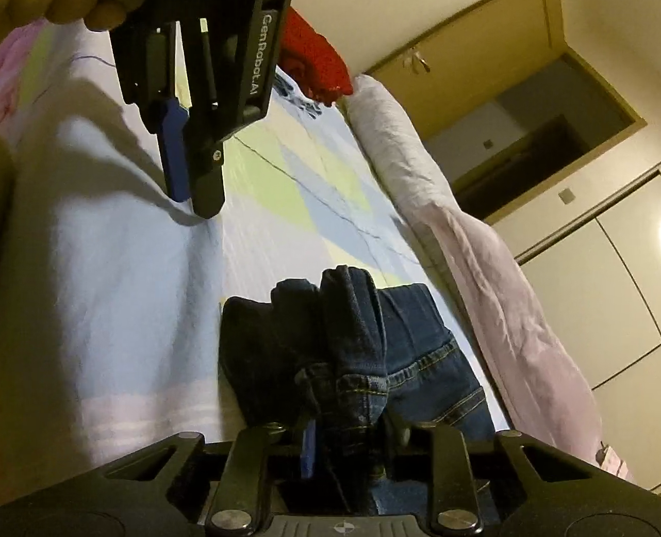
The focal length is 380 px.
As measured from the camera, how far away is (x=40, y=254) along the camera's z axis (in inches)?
4.33

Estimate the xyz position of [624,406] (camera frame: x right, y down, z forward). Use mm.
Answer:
(1731, 741, 1685)

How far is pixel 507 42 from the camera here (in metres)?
1.959

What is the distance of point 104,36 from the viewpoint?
0.700 feet

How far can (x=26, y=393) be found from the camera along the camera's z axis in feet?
0.277

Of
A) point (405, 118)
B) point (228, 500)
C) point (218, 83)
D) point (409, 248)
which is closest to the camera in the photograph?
point (228, 500)

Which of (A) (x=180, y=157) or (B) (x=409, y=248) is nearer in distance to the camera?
(A) (x=180, y=157)

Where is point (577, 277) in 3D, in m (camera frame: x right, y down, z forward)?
(1.460, 0.011, 1.973)

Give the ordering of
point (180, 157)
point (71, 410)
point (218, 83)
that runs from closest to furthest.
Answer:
point (71, 410), point (218, 83), point (180, 157)

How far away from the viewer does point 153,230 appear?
6.41 inches

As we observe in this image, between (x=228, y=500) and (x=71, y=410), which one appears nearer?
(x=228, y=500)

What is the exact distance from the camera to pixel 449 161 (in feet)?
11.527

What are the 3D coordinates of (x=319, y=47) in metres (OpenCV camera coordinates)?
(-0.022, -0.432, 0.668)

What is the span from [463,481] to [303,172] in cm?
44.0

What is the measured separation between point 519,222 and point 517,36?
1232 mm

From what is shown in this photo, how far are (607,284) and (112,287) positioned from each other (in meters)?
2.451

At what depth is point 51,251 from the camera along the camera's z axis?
11.3 cm

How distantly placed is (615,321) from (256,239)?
2.344 m

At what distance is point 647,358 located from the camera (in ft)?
5.494

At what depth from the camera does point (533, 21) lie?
1.824 metres

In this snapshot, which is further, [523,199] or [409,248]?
[523,199]

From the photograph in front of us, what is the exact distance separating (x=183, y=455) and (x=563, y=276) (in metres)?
2.401
